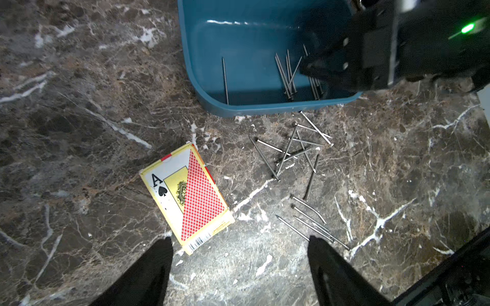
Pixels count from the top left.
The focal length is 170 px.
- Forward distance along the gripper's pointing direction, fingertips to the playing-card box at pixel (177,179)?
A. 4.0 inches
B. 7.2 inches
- A
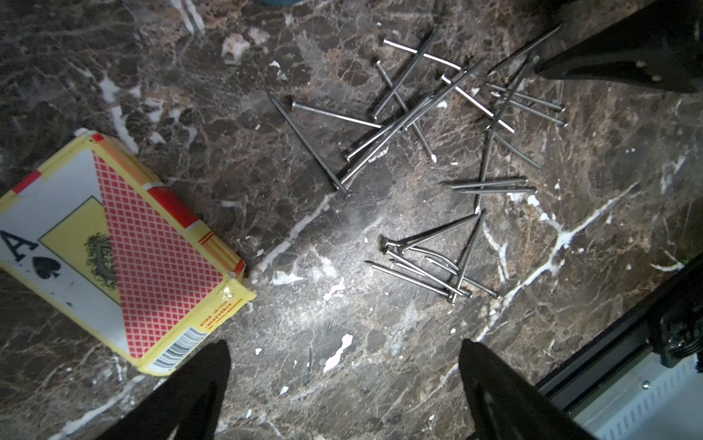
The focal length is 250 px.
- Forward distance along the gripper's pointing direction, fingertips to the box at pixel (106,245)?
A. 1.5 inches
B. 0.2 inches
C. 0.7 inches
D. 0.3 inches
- A
